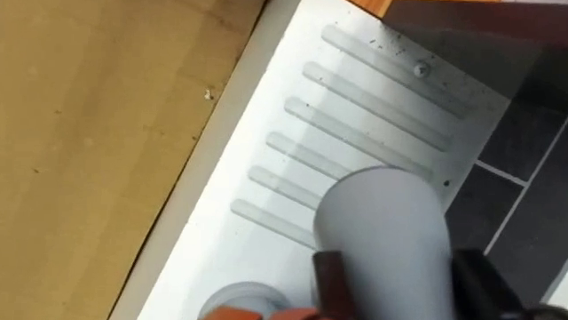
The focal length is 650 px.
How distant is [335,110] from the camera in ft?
1.005

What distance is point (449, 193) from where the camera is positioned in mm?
325

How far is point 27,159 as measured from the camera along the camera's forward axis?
14.81 inches

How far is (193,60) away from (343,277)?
0.264 metres

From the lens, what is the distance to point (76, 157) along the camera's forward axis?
1.257 feet

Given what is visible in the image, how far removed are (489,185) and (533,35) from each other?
0.120 m

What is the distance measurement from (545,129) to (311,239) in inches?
4.64

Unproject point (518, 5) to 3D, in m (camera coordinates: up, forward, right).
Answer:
(0.048, 0.210, 0.074)

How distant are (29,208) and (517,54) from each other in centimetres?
28.5

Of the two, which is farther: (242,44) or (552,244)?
(242,44)

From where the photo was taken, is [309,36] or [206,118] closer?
[309,36]

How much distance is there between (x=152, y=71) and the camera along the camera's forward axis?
38.4 centimetres

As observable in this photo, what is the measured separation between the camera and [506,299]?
5.42 inches

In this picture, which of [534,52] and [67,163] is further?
[67,163]

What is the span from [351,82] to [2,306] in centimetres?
25.1

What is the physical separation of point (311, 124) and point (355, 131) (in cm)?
2.2

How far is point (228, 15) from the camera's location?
0.387 metres

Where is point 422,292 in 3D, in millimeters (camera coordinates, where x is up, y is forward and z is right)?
(-31, 150, 32)

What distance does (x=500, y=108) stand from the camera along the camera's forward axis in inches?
12.55

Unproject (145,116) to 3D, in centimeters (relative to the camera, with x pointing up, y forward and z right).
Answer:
(2.5, 38.9, -8.1)

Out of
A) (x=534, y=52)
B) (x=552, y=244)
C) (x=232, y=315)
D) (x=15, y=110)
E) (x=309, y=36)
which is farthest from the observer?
(x=15, y=110)

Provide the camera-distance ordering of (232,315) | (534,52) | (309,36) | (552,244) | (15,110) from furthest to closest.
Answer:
(15,110) > (309,36) > (552,244) > (534,52) > (232,315)

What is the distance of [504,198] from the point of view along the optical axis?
28.9cm
